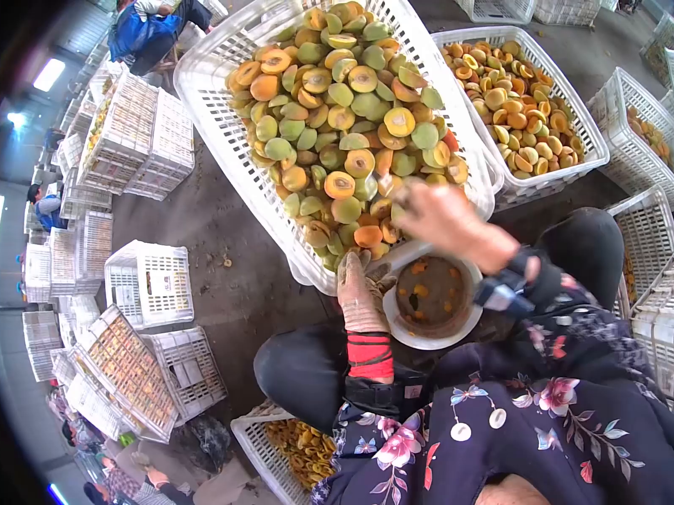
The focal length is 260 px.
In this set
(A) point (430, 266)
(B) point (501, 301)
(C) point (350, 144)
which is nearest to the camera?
(B) point (501, 301)

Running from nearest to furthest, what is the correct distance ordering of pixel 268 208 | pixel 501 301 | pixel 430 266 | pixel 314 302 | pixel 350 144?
pixel 501 301
pixel 350 144
pixel 268 208
pixel 430 266
pixel 314 302

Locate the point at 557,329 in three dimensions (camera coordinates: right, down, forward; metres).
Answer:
(0.249, 0.088, 0.206)

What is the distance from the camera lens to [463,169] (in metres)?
0.386

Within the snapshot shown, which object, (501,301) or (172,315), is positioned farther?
(172,315)

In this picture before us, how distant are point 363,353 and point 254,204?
278 mm

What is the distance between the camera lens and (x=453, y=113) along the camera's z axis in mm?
341

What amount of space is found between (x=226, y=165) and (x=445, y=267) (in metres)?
0.620

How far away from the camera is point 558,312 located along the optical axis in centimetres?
20.6

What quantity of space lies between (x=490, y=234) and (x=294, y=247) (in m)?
0.308

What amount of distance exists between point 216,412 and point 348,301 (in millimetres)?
1158

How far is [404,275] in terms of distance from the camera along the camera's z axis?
2.495 feet

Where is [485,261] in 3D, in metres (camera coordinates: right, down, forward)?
(0.177, 0.010, 0.273)

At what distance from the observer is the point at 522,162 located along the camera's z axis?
45.2cm

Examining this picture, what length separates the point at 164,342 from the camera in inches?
32.54

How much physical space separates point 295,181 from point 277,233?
0.318ft

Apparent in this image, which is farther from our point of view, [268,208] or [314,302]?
[314,302]

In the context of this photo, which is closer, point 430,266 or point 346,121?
point 346,121

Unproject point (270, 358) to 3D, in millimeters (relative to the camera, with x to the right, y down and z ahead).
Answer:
(-107, 161, 370)

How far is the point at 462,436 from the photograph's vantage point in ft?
0.592

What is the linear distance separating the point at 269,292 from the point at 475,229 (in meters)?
0.783

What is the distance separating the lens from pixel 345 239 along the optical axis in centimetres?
48.2

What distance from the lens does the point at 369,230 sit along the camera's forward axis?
17.46 inches
